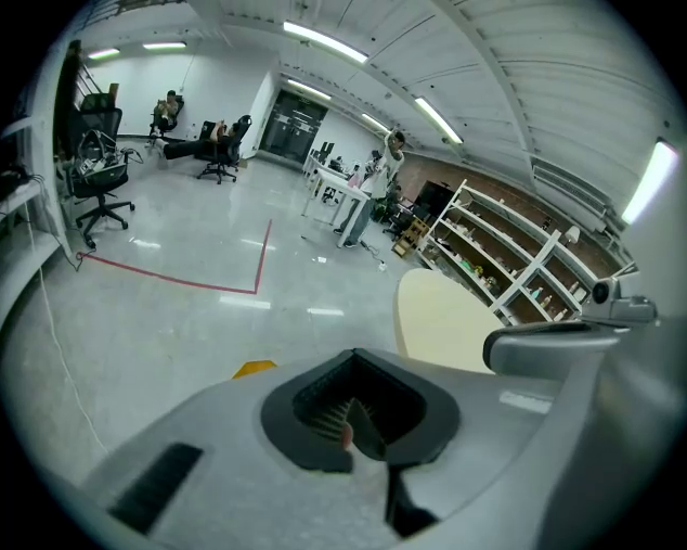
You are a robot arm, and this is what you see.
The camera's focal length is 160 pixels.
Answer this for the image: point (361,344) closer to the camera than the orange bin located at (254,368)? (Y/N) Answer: N
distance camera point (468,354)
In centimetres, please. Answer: around 37.1 cm
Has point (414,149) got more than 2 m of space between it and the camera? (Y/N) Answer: Y
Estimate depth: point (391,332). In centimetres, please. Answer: around 139.6 cm
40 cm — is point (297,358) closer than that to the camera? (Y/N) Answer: N
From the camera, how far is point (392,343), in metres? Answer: around 1.299 m
